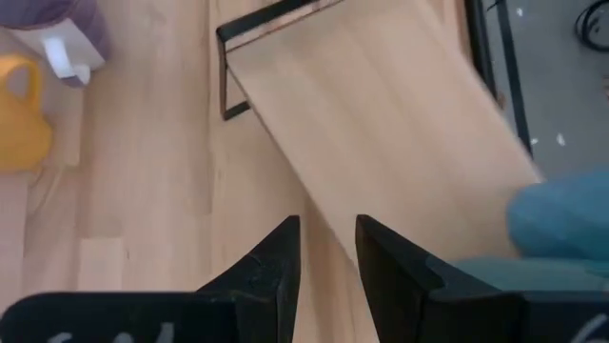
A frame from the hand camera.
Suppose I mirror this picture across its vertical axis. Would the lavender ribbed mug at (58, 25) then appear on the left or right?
Right.
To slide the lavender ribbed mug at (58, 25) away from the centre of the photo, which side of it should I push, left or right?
Right.
